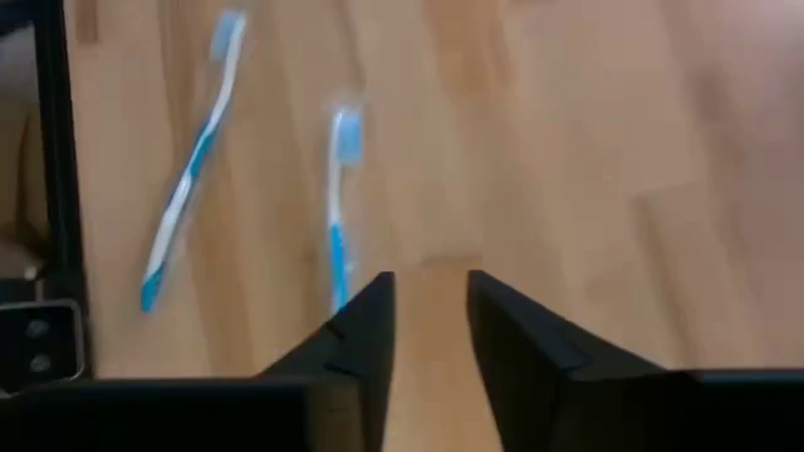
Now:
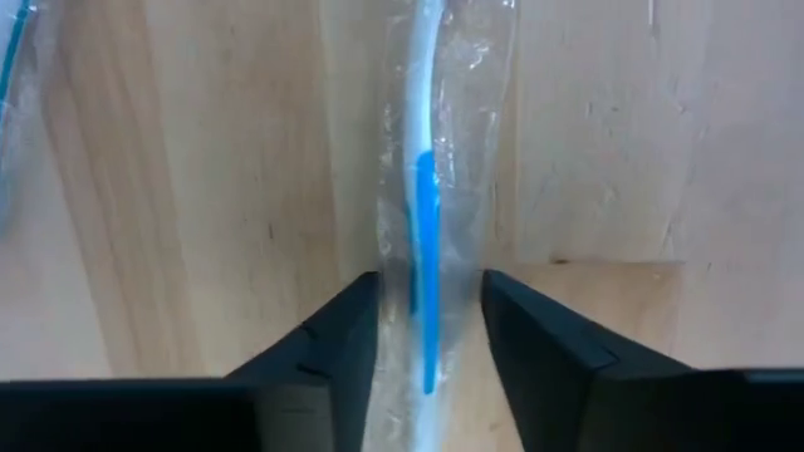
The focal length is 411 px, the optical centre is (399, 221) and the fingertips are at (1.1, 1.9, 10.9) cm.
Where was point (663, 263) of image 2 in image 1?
[474, 253]
